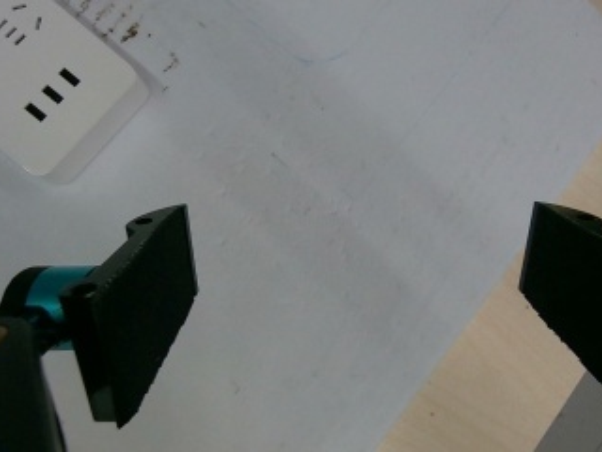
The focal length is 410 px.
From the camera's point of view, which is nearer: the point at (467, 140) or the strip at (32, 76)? Looks like the strip at (32, 76).
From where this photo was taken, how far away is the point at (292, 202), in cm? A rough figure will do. Depth: 28cm.
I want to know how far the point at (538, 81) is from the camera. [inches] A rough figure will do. Roughly 12in.
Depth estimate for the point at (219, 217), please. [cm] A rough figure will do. Around 28cm.
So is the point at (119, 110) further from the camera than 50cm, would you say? No.
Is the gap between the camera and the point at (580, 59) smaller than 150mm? No.
